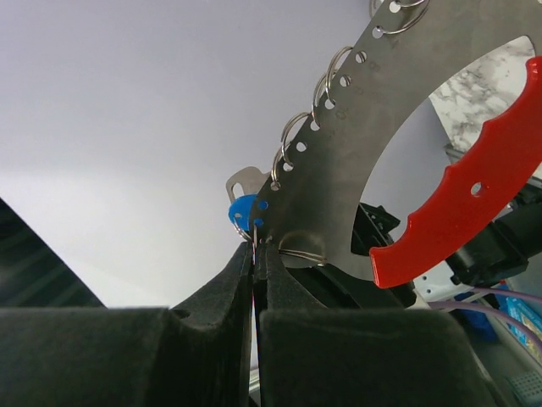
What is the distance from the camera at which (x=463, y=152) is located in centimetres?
61.4

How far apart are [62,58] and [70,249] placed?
17.37 inches

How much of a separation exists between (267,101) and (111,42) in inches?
12.96

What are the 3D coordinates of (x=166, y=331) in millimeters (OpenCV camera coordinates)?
(-10, 12, 32)

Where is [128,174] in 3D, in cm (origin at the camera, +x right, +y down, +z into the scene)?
(-32.2, -6.9, 74.2)

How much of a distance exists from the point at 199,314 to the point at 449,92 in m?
0.581

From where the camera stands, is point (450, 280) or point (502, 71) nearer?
point (502, 71)

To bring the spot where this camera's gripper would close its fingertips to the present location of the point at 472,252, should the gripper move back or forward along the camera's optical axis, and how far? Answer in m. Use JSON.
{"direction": "forward", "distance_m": 0.276}

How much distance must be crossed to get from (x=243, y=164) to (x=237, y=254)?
611mm

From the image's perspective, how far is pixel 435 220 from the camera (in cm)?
15.2

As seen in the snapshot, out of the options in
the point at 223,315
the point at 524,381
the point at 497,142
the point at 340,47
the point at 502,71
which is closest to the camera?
the point at 223,315

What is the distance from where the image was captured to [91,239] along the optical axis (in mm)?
805

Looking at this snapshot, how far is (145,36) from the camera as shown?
0.647m

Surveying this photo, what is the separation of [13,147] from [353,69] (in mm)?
868

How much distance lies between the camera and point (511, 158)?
13.6cm

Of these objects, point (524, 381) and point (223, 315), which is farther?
point (524, 381)

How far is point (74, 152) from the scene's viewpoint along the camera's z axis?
73.1 cm

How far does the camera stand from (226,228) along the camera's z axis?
2.537 feet

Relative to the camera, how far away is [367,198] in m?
0.736

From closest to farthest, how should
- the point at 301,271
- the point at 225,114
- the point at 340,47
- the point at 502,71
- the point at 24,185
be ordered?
1. the point at 301,271
2. the point at 502,71
3. the point at 340,47
4. the point at 225,114
5. the point at 24,185

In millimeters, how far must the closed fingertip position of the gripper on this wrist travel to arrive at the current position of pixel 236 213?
19

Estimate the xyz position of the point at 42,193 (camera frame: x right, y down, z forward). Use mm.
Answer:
(-538, -26, 771)

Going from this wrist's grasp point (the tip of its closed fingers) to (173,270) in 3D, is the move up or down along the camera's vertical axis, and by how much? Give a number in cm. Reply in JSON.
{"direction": "down", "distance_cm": 14.2}

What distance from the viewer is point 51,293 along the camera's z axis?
5.195 feet

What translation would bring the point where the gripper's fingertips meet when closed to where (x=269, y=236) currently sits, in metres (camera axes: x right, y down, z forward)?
(0.005, -0.003, 0.006)

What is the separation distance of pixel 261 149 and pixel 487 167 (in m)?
0.589

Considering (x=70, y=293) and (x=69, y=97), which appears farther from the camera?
(x=70, y=293)
